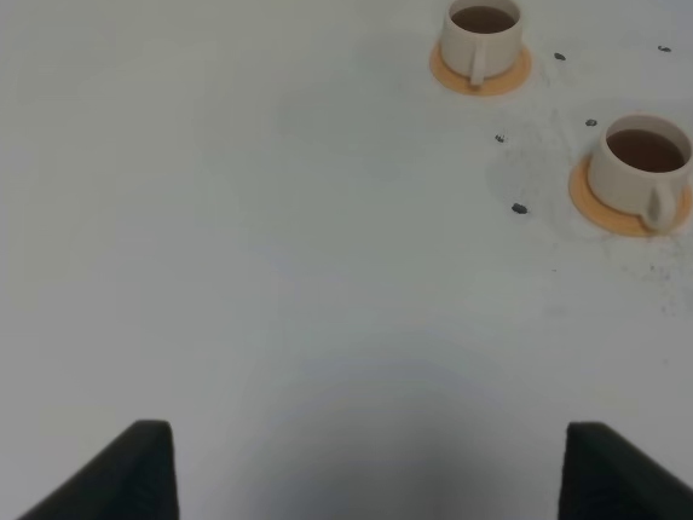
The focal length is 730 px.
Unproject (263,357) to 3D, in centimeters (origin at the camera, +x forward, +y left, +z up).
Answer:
(38.8, 4.4, -5.2)

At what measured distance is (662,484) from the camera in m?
0.098

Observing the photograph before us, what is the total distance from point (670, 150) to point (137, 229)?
0.318m

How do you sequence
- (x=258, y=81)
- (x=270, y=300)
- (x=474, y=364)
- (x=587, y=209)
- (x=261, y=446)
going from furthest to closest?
1. (x=258, y=81)
2. (x=587, y=209)
3. (x=270, y=300)
4. (x=474, y=364)
5. (x=261, y=446)

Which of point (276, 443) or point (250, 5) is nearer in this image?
point (276, 443)

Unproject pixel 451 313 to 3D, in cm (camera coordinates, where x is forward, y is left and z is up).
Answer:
(40.3, -5.8, -3.0)

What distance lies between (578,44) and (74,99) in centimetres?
35.9

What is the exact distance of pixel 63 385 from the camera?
1.250 feet

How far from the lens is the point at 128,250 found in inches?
16.98

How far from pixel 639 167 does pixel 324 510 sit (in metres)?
0.265

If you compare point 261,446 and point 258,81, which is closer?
point 261,446

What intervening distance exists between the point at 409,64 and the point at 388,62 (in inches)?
0.58

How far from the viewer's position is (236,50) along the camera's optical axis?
1.766 feet

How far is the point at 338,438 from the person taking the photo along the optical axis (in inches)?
14.23

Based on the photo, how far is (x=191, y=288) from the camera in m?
0.415

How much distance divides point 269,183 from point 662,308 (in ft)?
0.792

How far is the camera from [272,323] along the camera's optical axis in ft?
1.316

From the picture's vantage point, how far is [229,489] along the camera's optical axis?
0.348 metres

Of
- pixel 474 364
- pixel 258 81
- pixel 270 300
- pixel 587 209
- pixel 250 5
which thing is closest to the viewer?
pixel 474 364

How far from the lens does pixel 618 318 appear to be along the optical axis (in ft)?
1.313

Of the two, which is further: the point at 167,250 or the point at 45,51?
the point at 45,51

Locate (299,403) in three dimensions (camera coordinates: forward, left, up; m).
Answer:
(0.373, 0.024, -0.073)

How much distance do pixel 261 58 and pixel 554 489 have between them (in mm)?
352
